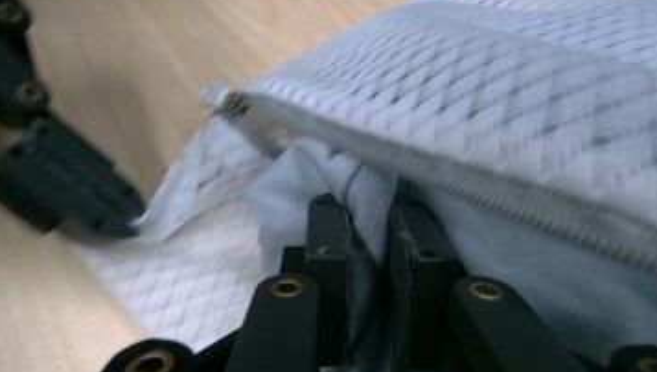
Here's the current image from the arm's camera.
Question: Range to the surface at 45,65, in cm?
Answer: 18.4 cm

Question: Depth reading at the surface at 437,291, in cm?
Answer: 7.3 cm

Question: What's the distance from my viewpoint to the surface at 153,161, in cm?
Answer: 15.8 cm

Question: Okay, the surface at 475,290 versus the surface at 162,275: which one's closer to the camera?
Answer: The surface at 475,290

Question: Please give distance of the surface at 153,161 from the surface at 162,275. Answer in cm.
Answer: 5.9 cm

